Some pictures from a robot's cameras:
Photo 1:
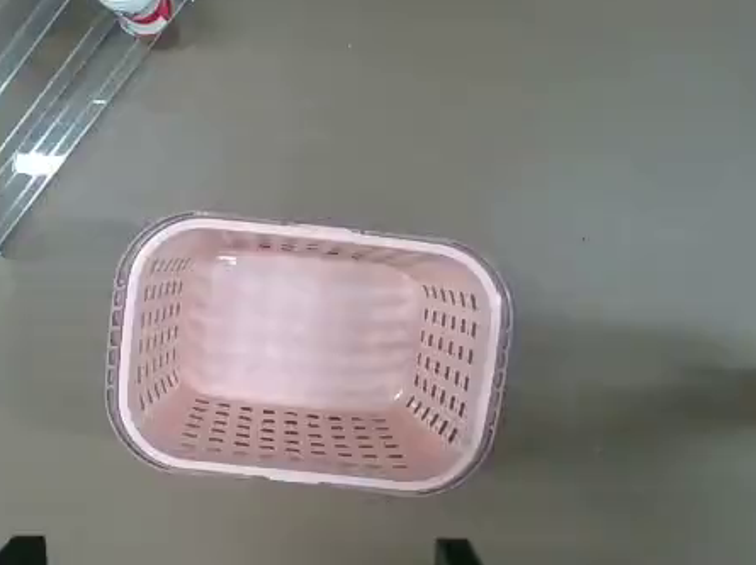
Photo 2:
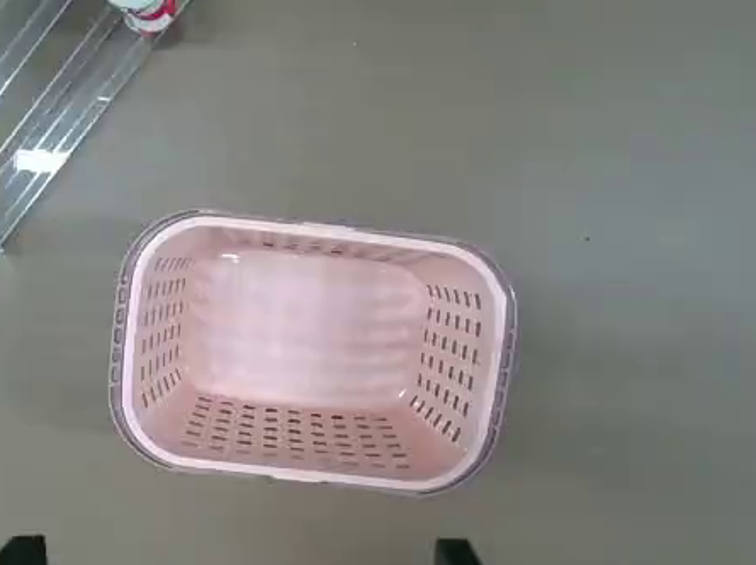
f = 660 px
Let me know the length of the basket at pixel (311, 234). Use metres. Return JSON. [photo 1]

{"answer_m": 0.300}

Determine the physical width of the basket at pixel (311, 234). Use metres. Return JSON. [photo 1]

{"answer_m": 0.199}

